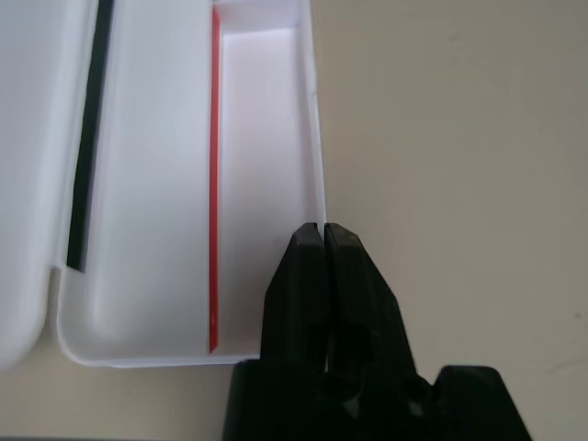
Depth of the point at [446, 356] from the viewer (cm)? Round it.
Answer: Its depth is about 11 centimetres.
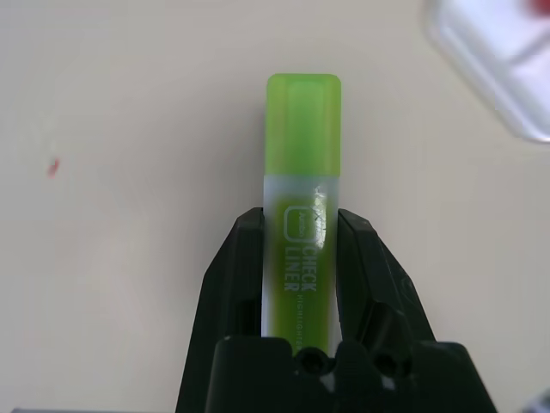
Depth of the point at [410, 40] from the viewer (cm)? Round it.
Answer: Its depth is about 15 centimetres.
